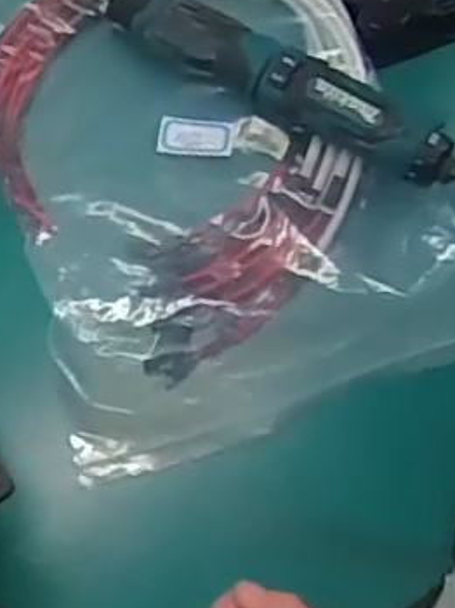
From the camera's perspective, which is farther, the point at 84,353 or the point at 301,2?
the point at 301,2

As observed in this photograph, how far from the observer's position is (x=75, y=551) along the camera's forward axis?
23.84 inches

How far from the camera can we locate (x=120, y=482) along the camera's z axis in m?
0.62

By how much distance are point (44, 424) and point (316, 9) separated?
346mm

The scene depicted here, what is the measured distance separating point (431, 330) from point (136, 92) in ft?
0.90

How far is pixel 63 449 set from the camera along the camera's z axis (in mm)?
623

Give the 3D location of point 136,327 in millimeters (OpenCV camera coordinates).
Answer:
(-59, 15, 637)

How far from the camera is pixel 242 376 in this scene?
639mm

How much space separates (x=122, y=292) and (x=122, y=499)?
0.13 metres

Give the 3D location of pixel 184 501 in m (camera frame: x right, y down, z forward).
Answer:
(-0.027, 0.122, 0.625)

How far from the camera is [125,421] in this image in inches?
24.86

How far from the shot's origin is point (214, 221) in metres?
0.66

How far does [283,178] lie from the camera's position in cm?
67.5

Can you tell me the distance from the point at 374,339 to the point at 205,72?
0.22m

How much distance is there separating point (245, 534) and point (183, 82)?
0.31 meters

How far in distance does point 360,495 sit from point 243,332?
0.13 metres

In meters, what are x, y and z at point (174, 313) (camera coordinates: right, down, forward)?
(-0.034, 0.006, 0.638)

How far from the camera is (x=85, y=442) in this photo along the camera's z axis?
2.050ft

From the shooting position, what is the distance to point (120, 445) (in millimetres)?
626
